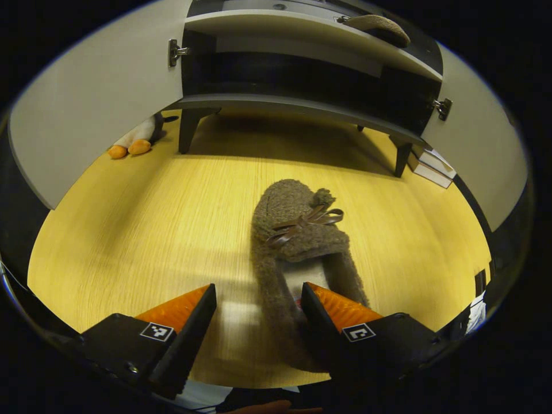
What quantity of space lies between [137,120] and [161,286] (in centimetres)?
20.1

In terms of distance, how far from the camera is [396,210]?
27.3 centimetres

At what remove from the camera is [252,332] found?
0.442 ft

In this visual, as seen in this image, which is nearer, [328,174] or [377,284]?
[377,284]

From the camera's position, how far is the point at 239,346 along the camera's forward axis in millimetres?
122

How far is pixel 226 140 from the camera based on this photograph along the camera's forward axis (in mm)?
346

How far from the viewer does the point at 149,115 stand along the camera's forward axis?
0.483ft

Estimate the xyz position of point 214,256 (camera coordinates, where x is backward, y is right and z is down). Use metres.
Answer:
(-0.184, -0.066, 0.061)

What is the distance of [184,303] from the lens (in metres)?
0.100

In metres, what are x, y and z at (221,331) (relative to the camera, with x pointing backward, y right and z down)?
(-0.130, -0.050, 0.134)

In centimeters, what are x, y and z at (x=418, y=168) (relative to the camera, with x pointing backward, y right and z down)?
(-37.3, 38.3, -11.8)

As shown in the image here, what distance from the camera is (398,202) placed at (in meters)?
0.289

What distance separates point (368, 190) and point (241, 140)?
10.61 inches

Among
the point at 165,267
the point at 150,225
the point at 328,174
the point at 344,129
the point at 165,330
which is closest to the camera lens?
the point at 165,330

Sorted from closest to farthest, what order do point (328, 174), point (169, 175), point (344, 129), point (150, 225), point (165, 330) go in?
point (165, 330) < point (150, 225) < point (169, 175) < point (328, 174) < point (344, 129)

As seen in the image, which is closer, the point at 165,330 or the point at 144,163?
the point at 165,330

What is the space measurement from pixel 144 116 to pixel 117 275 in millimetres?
209

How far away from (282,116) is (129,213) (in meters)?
0.475

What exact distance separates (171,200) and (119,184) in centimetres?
12.7

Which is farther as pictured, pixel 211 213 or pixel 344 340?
pixel 211 213

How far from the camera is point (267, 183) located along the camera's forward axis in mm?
274

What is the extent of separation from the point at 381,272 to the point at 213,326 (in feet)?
0.671

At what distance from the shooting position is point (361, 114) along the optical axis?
0.242 m
